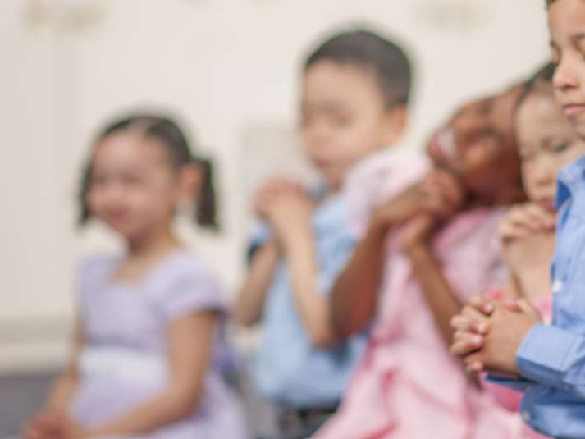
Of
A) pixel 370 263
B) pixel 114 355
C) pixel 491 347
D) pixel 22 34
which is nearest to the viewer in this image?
pixel 491 347

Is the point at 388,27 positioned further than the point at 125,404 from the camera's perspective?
Yes

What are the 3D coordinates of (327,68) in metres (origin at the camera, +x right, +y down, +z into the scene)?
(0.05, -0.21, 4.45)

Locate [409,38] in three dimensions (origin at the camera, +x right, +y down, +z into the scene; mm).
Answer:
(316, -490, 8791)

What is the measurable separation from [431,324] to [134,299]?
2.75 feet

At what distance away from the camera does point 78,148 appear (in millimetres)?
8398

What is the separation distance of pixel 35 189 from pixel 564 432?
5525 mm

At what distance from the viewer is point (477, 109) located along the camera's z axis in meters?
3.75

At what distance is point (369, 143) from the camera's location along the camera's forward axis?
14.6 ft

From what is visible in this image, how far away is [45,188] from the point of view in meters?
8.36

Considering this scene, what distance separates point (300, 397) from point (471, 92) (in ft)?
14.8

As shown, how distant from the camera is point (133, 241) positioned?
16.3 feet

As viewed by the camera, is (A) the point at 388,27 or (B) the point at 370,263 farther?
(A) the point at 388,27

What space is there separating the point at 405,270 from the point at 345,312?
0.44 feet

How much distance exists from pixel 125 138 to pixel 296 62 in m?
3.76

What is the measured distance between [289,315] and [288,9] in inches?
167

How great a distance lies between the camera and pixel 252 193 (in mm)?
5260

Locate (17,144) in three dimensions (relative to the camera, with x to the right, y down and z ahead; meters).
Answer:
(-0.70, -0.19, 8.31)

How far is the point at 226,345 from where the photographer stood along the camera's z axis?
5.07 meters

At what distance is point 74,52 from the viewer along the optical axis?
27.6ft

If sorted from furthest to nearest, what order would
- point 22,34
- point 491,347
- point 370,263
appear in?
1. point 22,34
2. point 370,263
3. point 491,347

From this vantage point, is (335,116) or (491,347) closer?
(491,347)

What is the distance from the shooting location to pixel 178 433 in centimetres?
470
